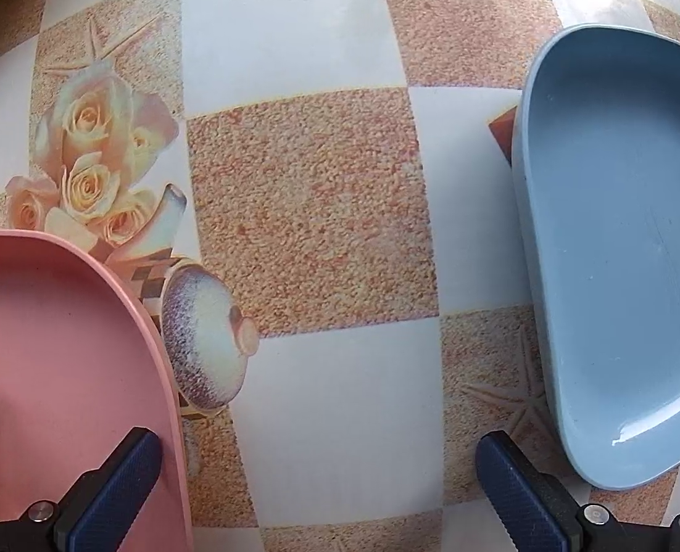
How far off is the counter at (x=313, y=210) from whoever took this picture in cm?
10.2 cm
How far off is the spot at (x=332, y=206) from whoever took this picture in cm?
10.2 cm
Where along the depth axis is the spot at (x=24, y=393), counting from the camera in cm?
11.2 cm
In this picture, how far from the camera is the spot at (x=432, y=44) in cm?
9.6 cm
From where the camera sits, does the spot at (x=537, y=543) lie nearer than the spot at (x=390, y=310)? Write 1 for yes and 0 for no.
1
